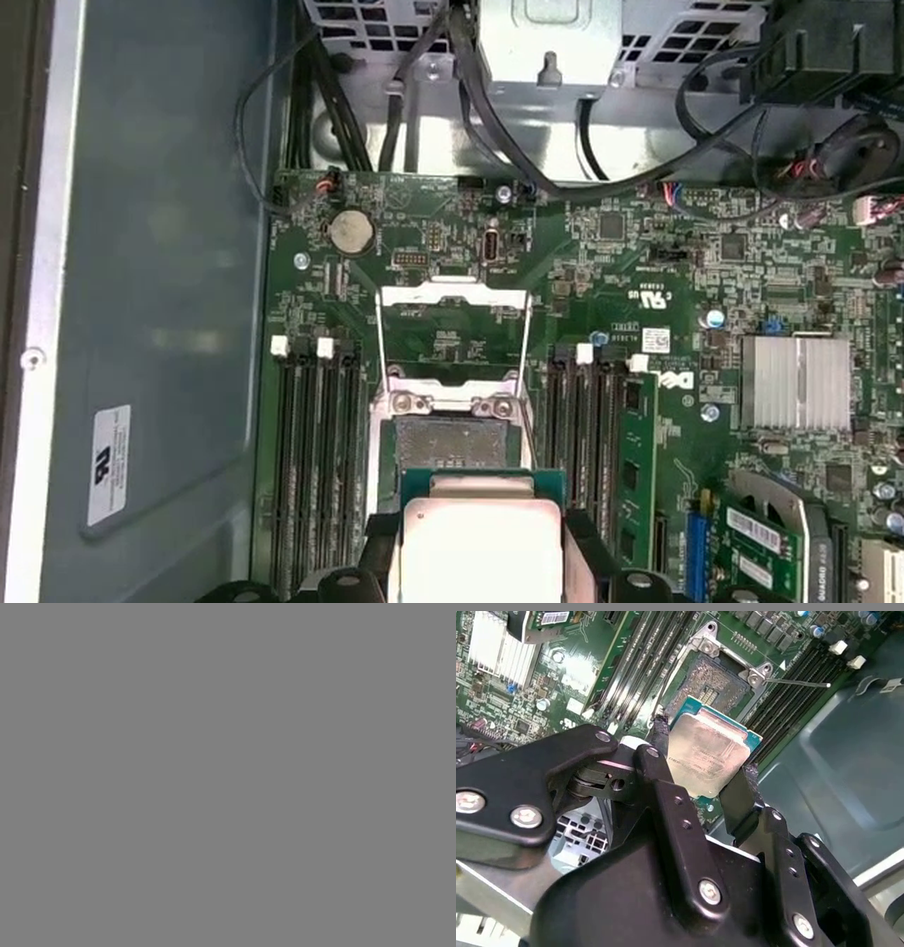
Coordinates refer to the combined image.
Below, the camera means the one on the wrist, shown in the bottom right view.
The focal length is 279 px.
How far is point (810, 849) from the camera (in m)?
0.108
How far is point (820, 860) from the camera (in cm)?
10.3
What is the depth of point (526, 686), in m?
0.236
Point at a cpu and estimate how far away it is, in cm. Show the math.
Location: (709, 749)
Edges: (668, 732), (736, 772)
Size in pixels = sqrt((736 - 668)^2 + (772 - 732)^2) = 79 px
True size ≈ 4.3 cm
Depth = focal length * true size / size in pixels = 279 * 4.3 / 79 = 15.2 cm
